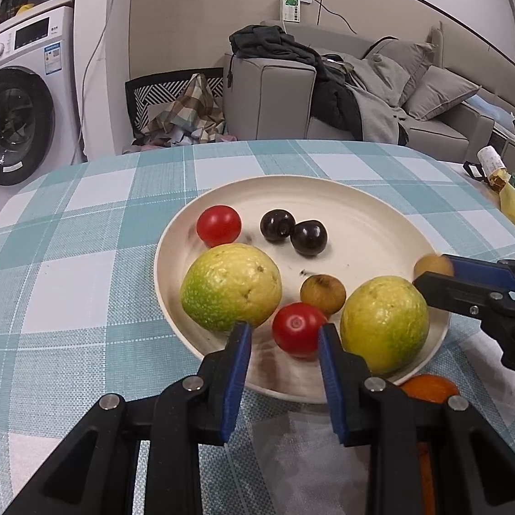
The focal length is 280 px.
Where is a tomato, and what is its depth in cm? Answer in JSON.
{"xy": [297, 334], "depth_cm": 12.7}
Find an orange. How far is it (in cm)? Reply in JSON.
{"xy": [428, 389], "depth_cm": 10.3}
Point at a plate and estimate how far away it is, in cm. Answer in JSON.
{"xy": [361, 226], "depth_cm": 23.2}
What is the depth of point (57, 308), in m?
0.14
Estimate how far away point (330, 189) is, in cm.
24.3
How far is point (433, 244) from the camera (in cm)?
24.3
